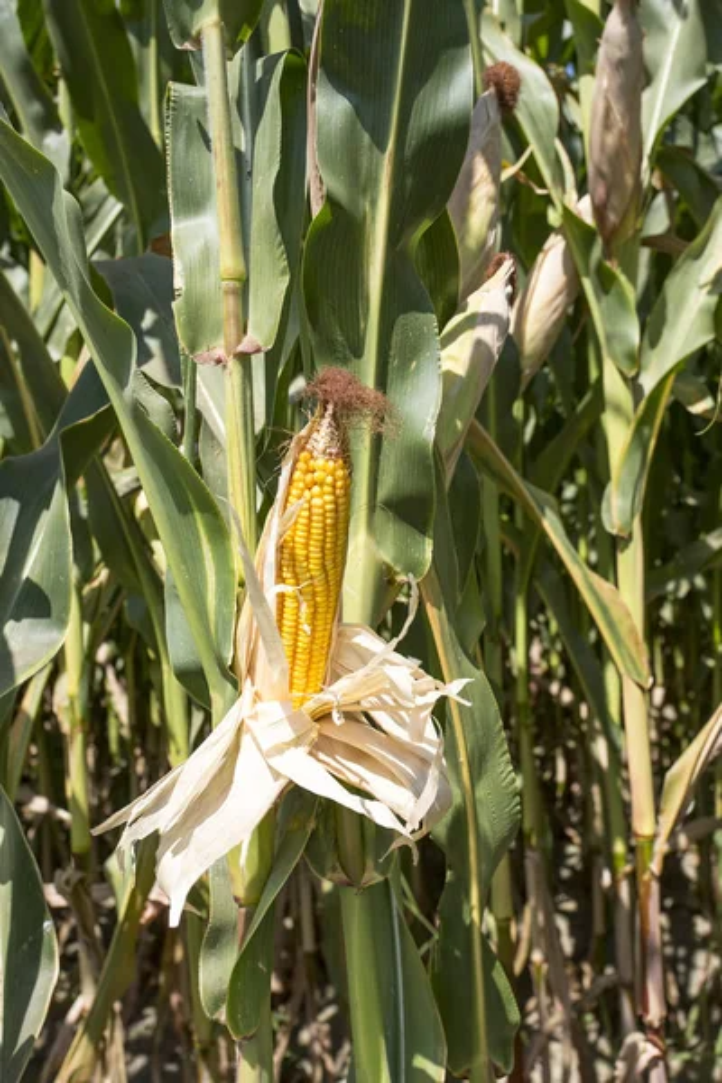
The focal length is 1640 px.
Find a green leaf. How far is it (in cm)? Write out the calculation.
Pixel: (472, 858)
Endpoints: (432, 569), (479, 1078)
Apparent span = sqrt((479 - 432)**2 + (1078 - 569)**2) = 511 px
Actual span ~ 35.9 cm
Distance from the camera = focal length * actual span / apparent span = 1640 * 35.9 / 511 = 115.2 cm
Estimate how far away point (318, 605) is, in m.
0.939
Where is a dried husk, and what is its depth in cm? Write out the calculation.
Pixel: (298, 742)
Endpoints: (157, 869), (414, 605)
Apparent span = sqrt((414 - 157)**2 + (869 - 605)**2) = 368 px
Actual span ~ 21.0 cm
Distance from the camera = focal length * actual span / apparent span = 1640 * 21.0 / 368 = 93.6 cm
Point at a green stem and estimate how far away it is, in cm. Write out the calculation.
Pixel: (636, 715)
Endpoints: (609, 358), (657, 1024)
Apparent span = sqrt((657 - 609)**2 + (1024 - 358)**2) = 668 px
Actual span ~ 56.6 cm
Distance from the camera = focal length * actual span / apparent span = 1640 * 56.6 / 668 = 139.0 cm
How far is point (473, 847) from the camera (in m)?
1.136
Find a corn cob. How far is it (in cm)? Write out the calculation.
Pixel: (313, 555)
Endpoints: (298, 706), (327, 403)
Apparent span = sqrt((327 - 298)**2 + (706 - 403)**2) = 304 px
Actual span ~ 17.1 cm
Distance from the camera = focal length * actual span / apparent span = 1640 * 17.1 / 304 = 92.3 cm
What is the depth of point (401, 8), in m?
1.005
